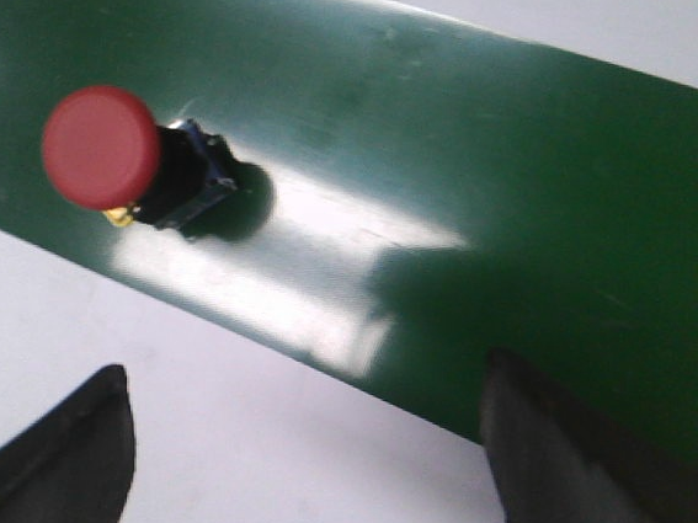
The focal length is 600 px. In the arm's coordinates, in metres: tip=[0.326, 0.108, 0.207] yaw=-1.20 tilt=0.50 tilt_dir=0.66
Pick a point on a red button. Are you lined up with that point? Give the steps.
Red button: at (100, 143)
Spot straight below the gripper: (362, 356)
Error right in the picture ≈ -0.055 m
Error up in the picture ≈ 0.060 m
Picture right, in the arm's axes = (cos(yaw), sin(yaw)) = (cos(-1.20), sin(-1.20)) = (0.362, -0.932)
Picture up, in the arm's axes = (-sin(yaw), cos(yaw)) = (0.932, 0.362)
Move = error right * picture right + error up * picture up = -0.055 * (0.362, -0.932) + 0.060 * (0.932, 0.362) = (0.036, 0.073) m
Target = tip + move = (0.326, 0.108) + (0.036, 0.073) = (0.362, 0.181) m
Distance to move = sqrt(0.036^2 + 0.073^2) = 0.081 m
Lined up (within 0.02 m)? 0.081 >= 0.02, so no
